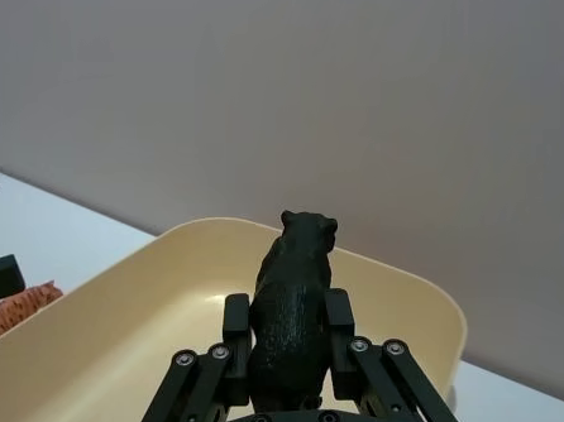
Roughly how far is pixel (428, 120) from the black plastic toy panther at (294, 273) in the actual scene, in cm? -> approx 20.7 centimetres
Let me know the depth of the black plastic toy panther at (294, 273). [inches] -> The camera is 6.6 inches from the black plastic toy panther at (294, 273).
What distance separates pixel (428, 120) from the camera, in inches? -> Looks like 13.2 inches.
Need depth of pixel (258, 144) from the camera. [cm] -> Estimated at 42.1 centimetres.
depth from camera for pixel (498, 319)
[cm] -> About 37.7 centimetres from the camera.
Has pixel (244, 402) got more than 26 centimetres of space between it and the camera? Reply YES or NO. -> NO
